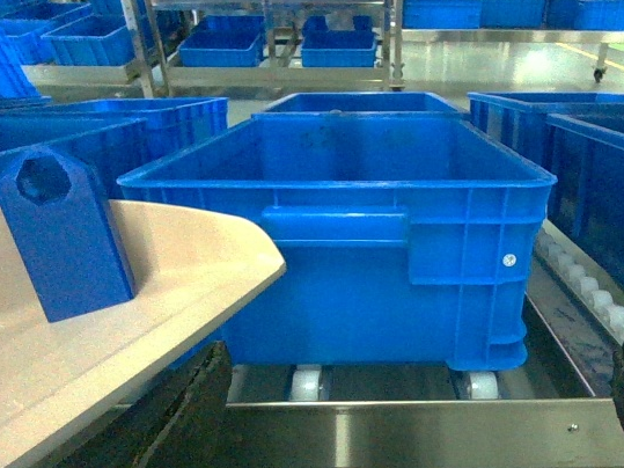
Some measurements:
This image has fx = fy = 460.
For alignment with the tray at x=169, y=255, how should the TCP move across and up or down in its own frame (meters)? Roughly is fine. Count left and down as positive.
(+0.15, +0.09)
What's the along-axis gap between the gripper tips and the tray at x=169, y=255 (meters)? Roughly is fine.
0.19
